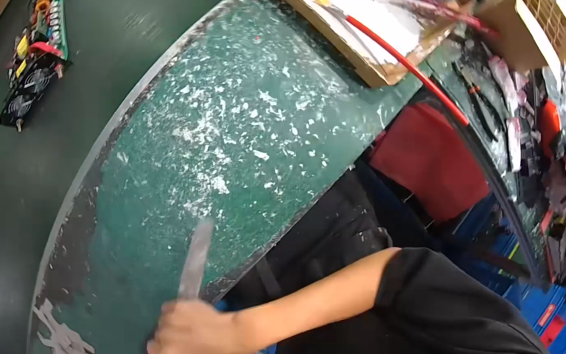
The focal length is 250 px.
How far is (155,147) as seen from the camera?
30.0cm

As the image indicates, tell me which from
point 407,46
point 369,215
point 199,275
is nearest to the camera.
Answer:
point 199,275

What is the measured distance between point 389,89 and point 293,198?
19.8 centimetres

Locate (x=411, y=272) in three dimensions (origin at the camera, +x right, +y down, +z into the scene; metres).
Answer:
(0.144, 0.109, 0.247)

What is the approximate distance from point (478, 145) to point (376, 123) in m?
0.21

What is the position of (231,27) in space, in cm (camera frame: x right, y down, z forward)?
(-7.1, -19.9, 29.2)

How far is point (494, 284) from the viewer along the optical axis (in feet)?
1.81

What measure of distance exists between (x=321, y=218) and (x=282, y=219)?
0.655ft

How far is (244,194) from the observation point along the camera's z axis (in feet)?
1.03

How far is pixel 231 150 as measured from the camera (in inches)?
12.08

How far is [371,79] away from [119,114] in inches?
13.75

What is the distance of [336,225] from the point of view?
0.49 m

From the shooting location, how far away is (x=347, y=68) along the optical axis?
1.001ft

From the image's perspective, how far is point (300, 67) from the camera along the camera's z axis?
11.90 inches

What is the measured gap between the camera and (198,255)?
278mm

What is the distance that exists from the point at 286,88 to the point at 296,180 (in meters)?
0.12

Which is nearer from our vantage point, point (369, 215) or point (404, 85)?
point (404, 85)

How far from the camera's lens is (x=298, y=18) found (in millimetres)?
297

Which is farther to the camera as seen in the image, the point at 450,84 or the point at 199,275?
the point at 450,84

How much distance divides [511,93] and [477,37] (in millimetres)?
121

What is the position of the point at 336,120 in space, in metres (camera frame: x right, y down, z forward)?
(0.067, -0.071, 0.311)

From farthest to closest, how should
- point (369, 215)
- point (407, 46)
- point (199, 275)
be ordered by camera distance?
point (369, 215) > point (407, 46) > point (199, 275)
